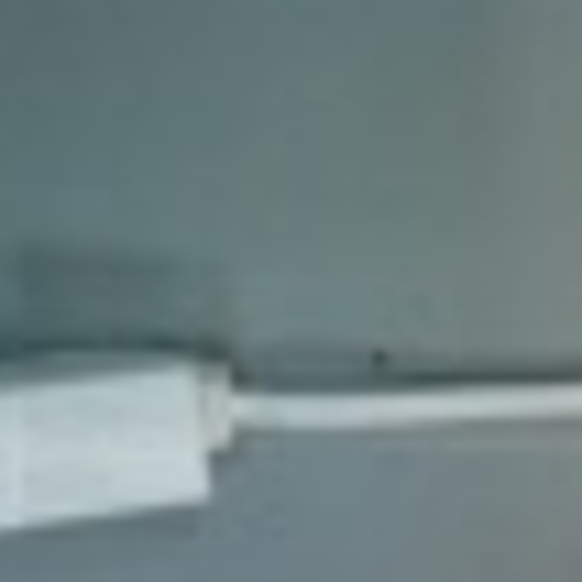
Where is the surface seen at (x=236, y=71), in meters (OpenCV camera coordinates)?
(-0.011, -0.043, 0.328)

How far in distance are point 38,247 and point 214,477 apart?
2.47 inches

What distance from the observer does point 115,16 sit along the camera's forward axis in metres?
0.327

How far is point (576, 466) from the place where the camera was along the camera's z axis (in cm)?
35.3

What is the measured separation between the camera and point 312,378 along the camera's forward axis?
34.8cm

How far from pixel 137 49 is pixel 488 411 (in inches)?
4.01

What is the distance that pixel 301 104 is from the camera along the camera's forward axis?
0.329 m

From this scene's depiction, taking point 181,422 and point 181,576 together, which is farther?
point 181,576

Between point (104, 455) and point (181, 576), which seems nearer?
point (104, 455)

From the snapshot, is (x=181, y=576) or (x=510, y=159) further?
(x=181, y=576)

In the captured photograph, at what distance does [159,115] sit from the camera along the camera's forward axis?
332 mm

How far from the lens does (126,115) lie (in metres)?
0.333

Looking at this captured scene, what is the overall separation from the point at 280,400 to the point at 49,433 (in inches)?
1.82

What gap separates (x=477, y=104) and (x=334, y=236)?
4.0 cm

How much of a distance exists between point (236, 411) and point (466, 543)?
61 millimetres

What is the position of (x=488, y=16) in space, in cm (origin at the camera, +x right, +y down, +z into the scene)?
(3.8, -5.3, 32.0)

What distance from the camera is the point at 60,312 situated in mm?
348

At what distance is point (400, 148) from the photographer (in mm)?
330

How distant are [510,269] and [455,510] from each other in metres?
0.058

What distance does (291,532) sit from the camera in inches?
14.43

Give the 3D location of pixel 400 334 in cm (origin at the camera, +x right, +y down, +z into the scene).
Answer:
(2.3, 0.9, 34.2)
